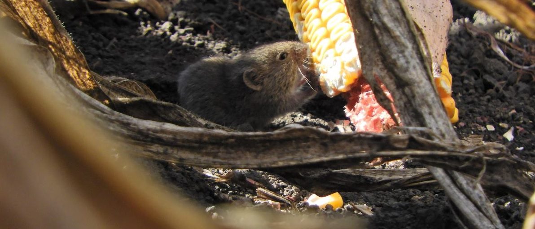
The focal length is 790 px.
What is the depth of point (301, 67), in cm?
36.9
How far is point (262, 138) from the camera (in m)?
0.222
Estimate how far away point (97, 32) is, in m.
0.353
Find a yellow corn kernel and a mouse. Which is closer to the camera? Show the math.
Yellow corn kernel: pixel (326, 200), depth ≈ 25.0 cm
Mouse: pixel (249, 85), depth ≈ 35.6 cm
Comparison: 25.0 < 35.6
Closer: yellow corn kernel
